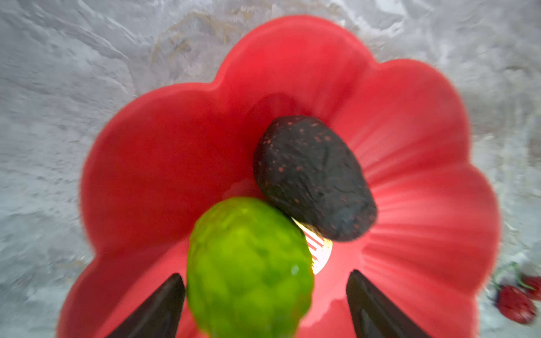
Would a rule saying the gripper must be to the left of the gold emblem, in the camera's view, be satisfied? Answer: Yes
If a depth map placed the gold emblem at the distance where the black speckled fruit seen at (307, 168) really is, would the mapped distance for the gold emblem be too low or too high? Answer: Too low
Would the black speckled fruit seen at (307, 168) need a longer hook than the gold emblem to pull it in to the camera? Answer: No
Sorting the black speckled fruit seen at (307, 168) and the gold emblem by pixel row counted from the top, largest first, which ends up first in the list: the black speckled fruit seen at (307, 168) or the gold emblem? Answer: The gold emblem
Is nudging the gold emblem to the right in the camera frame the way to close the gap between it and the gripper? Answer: No
